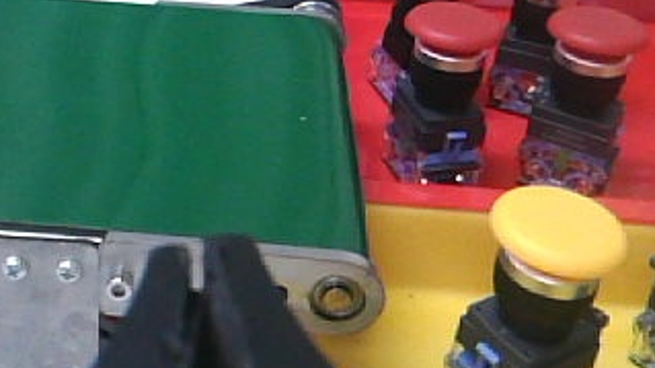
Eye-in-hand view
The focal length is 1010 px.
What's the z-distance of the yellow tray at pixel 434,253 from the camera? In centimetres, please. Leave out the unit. 37.6
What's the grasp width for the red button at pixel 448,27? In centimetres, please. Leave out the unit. 3.7
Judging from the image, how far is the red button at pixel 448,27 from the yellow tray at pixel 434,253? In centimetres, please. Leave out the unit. 8.7
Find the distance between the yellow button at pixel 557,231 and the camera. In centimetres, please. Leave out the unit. 28.9
